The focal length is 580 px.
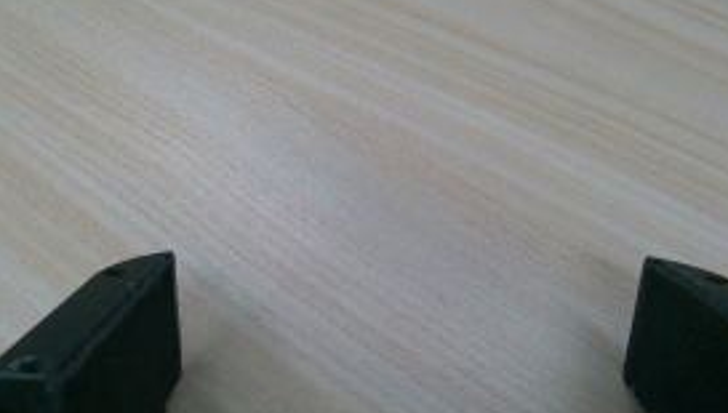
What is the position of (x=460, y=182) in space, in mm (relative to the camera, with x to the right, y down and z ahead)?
(21, -5, 127)

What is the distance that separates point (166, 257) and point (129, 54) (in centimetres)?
7.8

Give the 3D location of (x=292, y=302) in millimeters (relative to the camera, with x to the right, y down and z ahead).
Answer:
(-14, 19, 111)

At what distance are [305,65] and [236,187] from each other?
0.04 metres

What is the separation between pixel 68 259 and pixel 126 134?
0.106ft

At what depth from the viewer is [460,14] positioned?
154mm

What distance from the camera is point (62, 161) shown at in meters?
0.13

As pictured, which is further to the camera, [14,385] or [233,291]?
[233,291]

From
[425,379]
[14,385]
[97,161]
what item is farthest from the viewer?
[97,161]

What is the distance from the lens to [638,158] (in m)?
0.13

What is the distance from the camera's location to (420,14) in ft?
0.51

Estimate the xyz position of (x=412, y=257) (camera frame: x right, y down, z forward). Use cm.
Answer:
(1.0, 1.0, 11.7)

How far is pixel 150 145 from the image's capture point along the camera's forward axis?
0.13 m

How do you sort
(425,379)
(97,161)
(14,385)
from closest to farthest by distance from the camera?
(14,385) → (425,379) → (97,161)

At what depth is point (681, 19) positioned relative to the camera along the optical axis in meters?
0.16

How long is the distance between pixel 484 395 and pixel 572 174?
0.05m

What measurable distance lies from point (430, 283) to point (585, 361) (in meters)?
0.03

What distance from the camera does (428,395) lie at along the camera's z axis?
0.334 feet

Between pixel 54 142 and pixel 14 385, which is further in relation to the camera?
pixel 54 142

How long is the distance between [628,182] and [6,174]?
135 millimetres

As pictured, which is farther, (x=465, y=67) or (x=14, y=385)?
(x=465, y=67)

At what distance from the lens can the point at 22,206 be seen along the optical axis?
4.71 inches

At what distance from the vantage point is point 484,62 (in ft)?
0.48
